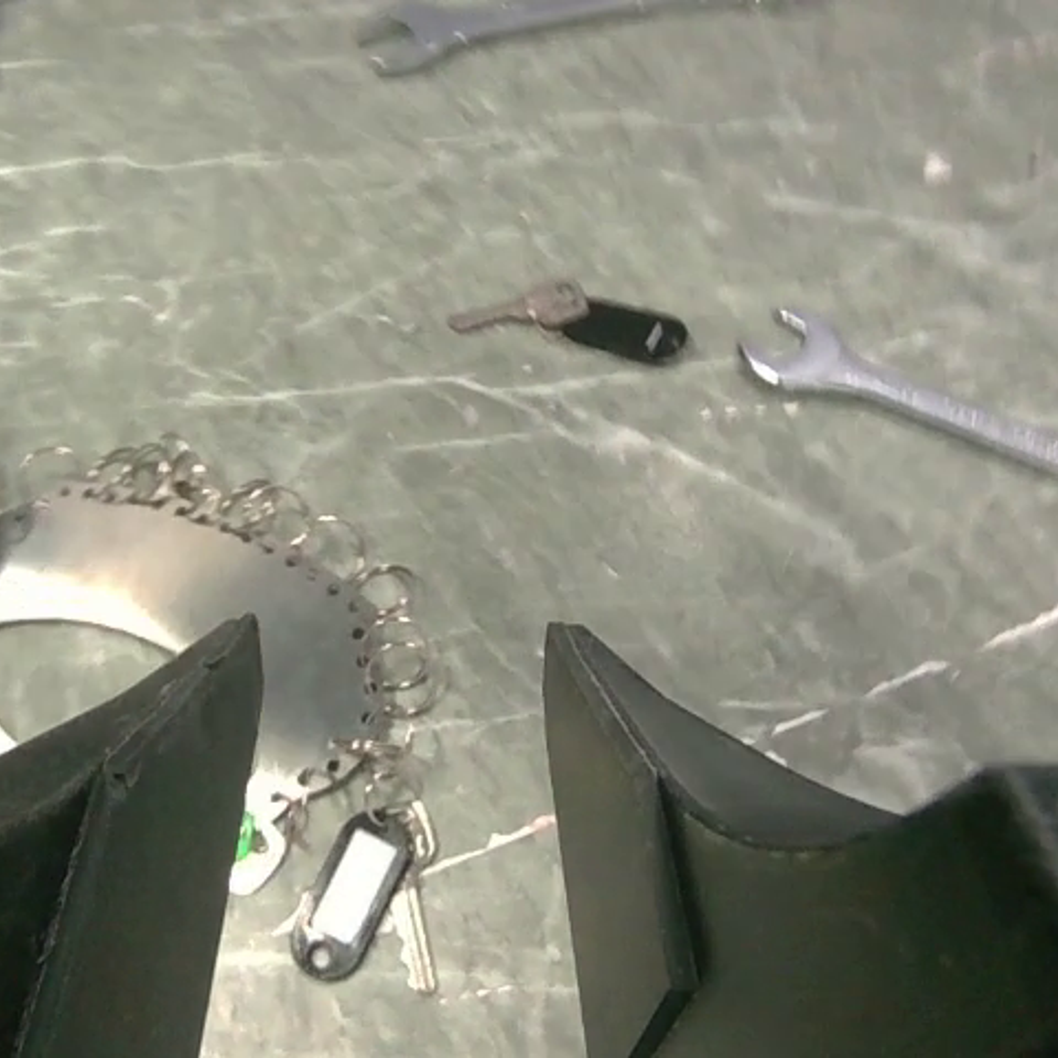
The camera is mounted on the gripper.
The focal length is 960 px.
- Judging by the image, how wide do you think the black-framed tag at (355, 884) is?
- 0.023 metres
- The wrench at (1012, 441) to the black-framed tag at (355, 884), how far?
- 0.258 metres
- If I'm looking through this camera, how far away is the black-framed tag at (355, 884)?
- 0.278 metres
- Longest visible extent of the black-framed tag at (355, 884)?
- 0.050 metres
